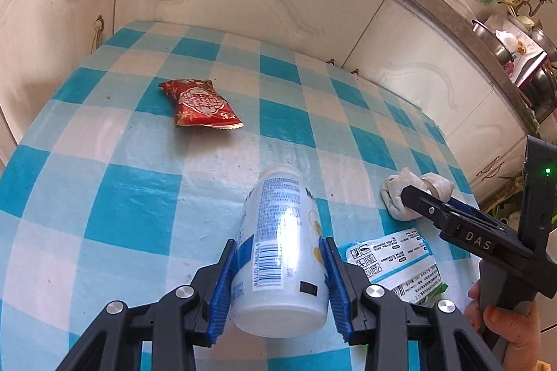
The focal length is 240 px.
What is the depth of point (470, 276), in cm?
21.4
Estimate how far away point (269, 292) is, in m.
0.079
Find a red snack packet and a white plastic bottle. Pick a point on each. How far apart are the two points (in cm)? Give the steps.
Red snack packet: at (201, 104), depth ≈ 17.9 cm
White plastic bottle: at (278, 287), depth ≈ 8.0 cm
Offset in the image plane ≈ 11.7 cm
Depth offset = 17.9 − 8.0 = 9.9 cm
Total distance = √(offset in the image plane² + depth offset²) = √(11.7² + 9.9²) = 15.3 cm
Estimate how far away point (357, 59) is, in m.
0.377
